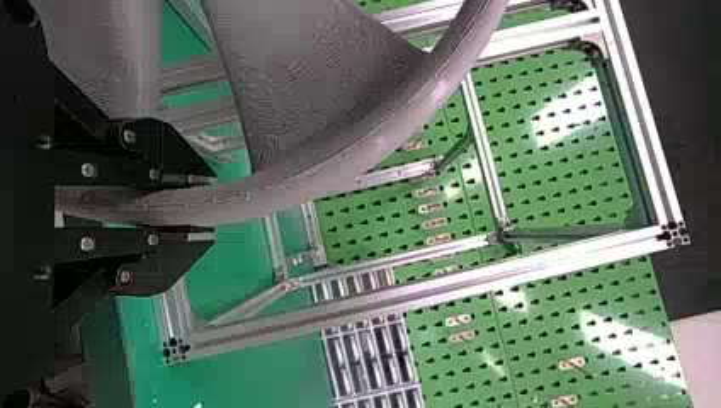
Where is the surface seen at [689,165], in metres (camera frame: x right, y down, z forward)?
(1.091, -0.139, 1.210)

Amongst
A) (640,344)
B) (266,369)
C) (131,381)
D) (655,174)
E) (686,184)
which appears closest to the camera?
(131,381)

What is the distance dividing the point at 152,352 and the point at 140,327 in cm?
2.4

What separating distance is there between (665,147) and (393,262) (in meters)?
1.140

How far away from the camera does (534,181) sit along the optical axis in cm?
113.9

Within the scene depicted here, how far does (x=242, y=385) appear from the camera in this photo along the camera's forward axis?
1.426 ft

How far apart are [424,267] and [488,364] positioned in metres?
0.349

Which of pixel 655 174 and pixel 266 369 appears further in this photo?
pixel 266 369

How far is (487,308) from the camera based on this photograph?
43.79 inches

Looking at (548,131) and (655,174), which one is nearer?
(655,174)

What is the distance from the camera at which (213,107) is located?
31.9 centimetres

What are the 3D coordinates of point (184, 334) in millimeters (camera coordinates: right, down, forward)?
(-148, 106, 304)

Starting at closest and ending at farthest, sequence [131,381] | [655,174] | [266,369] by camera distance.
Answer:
[131,381]
[655,174]
[266,369]

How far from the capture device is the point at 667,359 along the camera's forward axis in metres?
1.093

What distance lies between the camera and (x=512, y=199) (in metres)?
1.134

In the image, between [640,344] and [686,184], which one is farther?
[686,184]

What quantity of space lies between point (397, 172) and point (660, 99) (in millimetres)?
945

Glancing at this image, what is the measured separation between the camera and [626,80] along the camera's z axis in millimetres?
313

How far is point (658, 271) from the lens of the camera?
1.171 metres

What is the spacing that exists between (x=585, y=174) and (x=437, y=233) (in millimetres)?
501

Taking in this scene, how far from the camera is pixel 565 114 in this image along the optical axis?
115.4cm

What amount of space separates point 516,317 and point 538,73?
768 millimetres

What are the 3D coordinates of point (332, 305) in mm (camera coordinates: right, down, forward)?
(-24, 80, 300)
